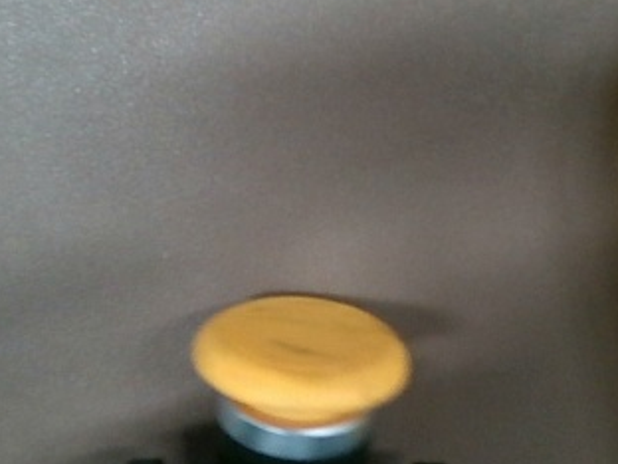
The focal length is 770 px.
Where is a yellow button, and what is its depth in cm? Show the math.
Pixel: (298, 381)
Edges: (193, 361), (411, 361)
Size in the image = 411 - 193 = 218 px
True size ≈ 3.8 cm
Distance = focal length · true size / size in the image = 770 · 3.8 / 218 = 13.4 cm
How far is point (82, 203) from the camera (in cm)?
14.9
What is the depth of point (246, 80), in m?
0.144
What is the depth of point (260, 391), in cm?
12.4
